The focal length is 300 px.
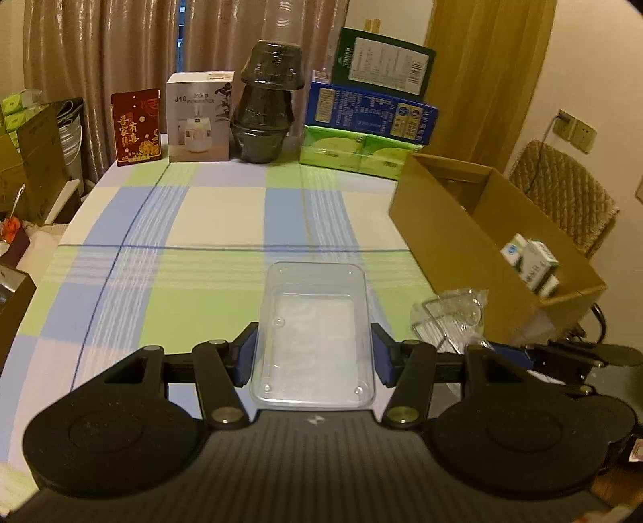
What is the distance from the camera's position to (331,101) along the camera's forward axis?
1.799 feet

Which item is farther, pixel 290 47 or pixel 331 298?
pixel 290 47

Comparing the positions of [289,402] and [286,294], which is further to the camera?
[286,294]

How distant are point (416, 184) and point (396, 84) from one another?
9.89 inches

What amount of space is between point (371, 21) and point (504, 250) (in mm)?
983

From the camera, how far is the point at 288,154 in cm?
67.3

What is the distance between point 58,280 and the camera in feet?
1.00

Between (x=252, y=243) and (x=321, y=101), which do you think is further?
(x=321, y=101)

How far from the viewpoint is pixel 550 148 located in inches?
27.73

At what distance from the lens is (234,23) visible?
3.565 feet

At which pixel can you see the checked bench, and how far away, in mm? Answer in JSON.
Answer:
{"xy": [201, 217], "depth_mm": 456}

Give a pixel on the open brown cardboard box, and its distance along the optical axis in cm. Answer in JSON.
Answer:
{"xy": [474, 225], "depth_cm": 31.8}

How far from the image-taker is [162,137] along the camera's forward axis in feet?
2.14

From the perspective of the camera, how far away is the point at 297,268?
15.8cm

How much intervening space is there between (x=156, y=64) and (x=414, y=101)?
52.19 inches

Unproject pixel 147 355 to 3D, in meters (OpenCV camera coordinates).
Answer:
(-0.054, 0.032, 0.082)

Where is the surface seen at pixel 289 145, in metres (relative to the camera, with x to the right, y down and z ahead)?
(-0.062, -0.269, 0.696)

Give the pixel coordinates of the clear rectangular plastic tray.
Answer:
[314, 334]

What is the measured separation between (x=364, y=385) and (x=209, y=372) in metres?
0.07

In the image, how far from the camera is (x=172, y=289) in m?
0.34
